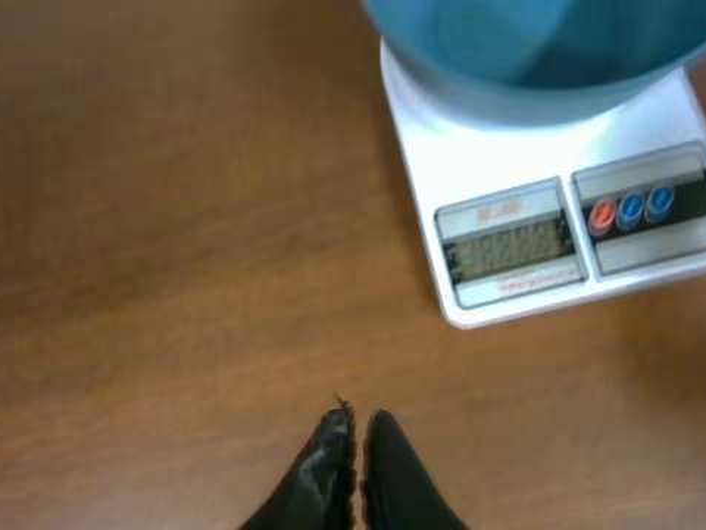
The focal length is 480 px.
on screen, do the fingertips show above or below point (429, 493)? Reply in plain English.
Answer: In the shot, the fingertips are above point (429, 493).
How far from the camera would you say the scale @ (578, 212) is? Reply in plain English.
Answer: Estimated at 248 mm.
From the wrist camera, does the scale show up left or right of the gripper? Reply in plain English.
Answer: My answer: right.
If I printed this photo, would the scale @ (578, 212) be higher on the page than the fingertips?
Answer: Yes.
